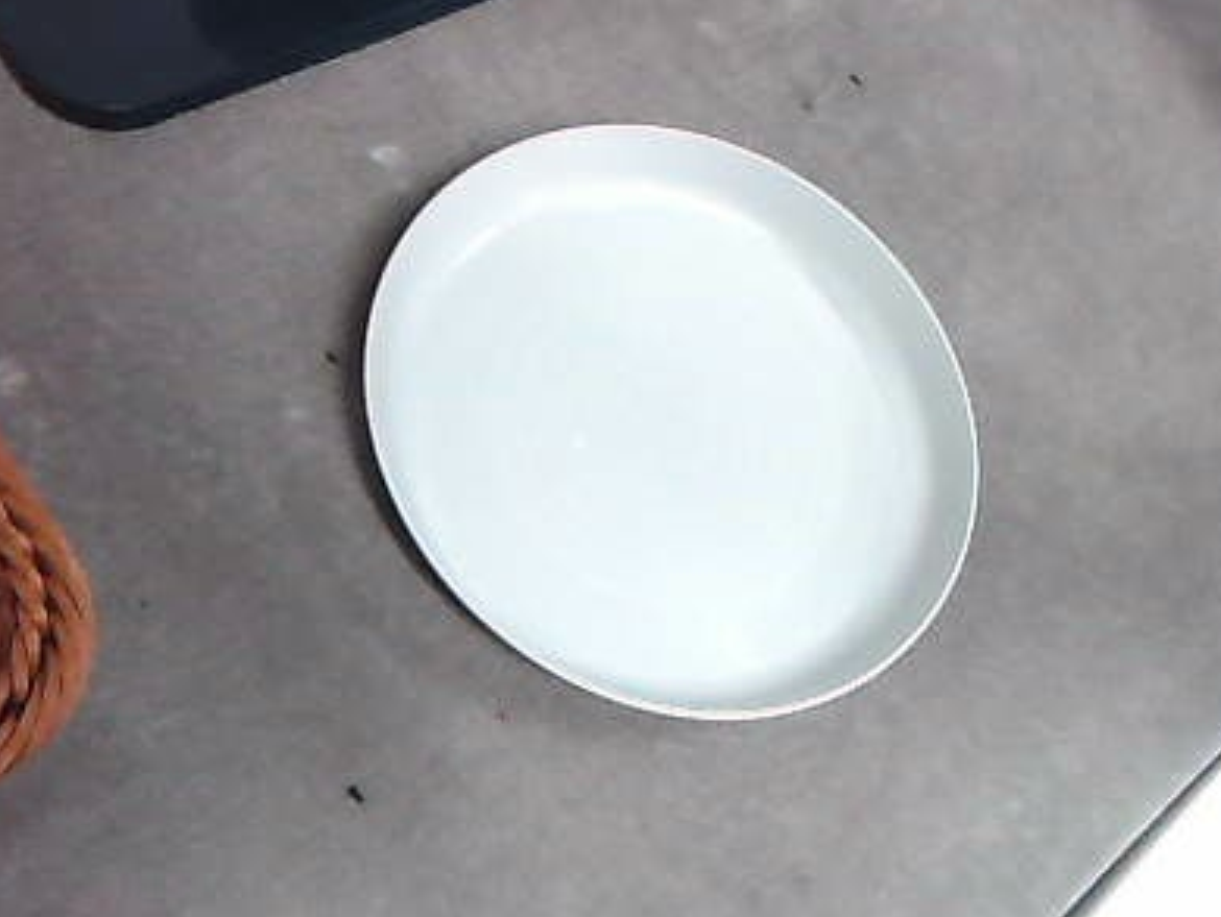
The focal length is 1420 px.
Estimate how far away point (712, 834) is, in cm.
39.4
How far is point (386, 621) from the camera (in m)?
0.379
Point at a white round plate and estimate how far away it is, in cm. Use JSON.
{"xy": [671, 420], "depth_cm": 42.6}
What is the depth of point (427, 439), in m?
0.392
